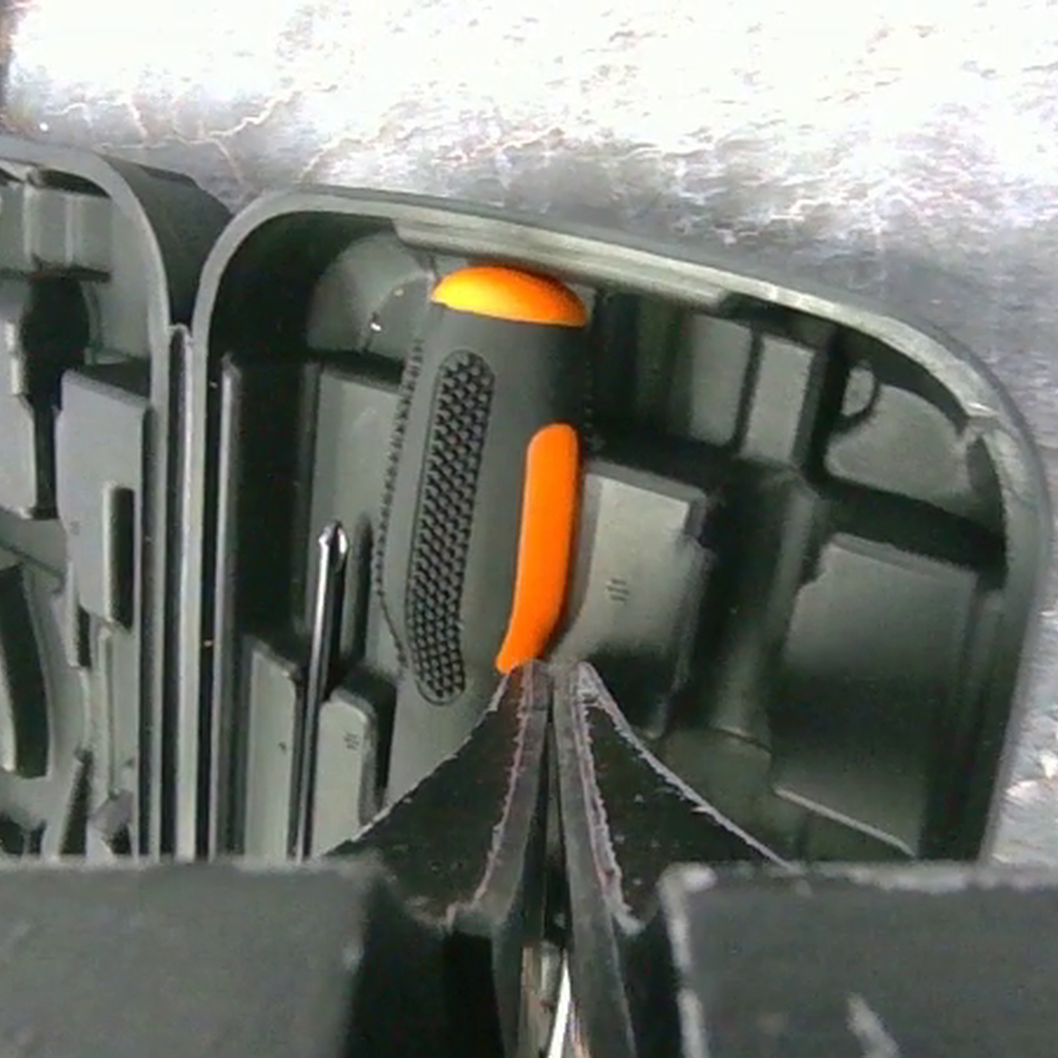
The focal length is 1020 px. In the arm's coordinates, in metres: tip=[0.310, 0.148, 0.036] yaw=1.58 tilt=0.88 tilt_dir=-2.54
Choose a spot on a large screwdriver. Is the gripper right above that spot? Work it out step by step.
Large screwdriver: pixel (482, 503)
Where the gripper would land: (657, 636)
Gap right in the picture ≈ -0.014 m
Gap up in the picture ≈ 0.026 m
Picture right, in the arm's axes = (cos(yaw), sin(yaw)) = (cos(1.58), sin(1.58)) = (-0.009, 1.000)
Picture up, in the arm's axes = (-sin(yaw), cos(yaw)) = (-1.000, -0.009)
Move = gap right · picture right + gap up · picture up = -0.014 · (-0.009, 1.000) + 0.026 · (-1.000, -0.009) = (-0.026, -0.014) m
New position = tip + move = (0.310, 0.148) + (-0.026, -0.014) = (0.284, 0.134) m
Distance to move = √((-0.026)² + (-0.014)²) = 0.030 m
Lined up (within 0.02 m)? 0.030 ≥ 0.02, so no
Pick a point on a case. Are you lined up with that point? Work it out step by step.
Case: pixel (123, 353)
Where the gripper would land: (657, 636)
Gap right in the picture ≈ -0.134 m
Gap up in the picture ≈ 0.049 m
Picture right, in the arm's axes = (cos(yaw), sin(yaw)) = (cos(1.58), sin(1.58)) = (-0.009, 1.000)
Picture up, in the arm's axes = (-sin(yaw), cos(yaw)) = (-1.000, -0.009)
Move = gap right · picture right + gap up · picture up = -0.134 · (-0.009, 1.000) + 0.049 · (-1.000, -0.009) = (-0.048, -0.134) m
New position = tip + move = (0.310, 0.148) + (-0.048, -0.134) = (0.262, 0.014) m
Distance to move = √((-0.048)² + (-0.134)²) = 0.142 m
Lined up (within 0.02 m)? 0.142 ≥ 0.02, so no
